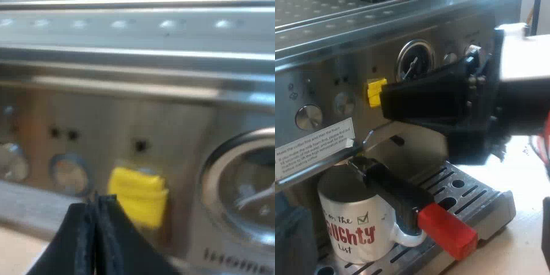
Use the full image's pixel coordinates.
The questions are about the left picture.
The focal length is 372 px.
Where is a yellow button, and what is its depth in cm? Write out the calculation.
Position in the image: (137, 195)
Edge pixels: (108, 191), (166, 205)
Size in pixels = √((166 − 108)² + (205 − 191)²) = 60 px
Physical size ≈ 2.1 cm
Distance = focal length × physical size ÷ size in pixels = 372 × 2.1 ÷ 60 = 13.0 cm
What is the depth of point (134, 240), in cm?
8.8
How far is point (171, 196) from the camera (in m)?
0.13
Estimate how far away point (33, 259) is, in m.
0.47
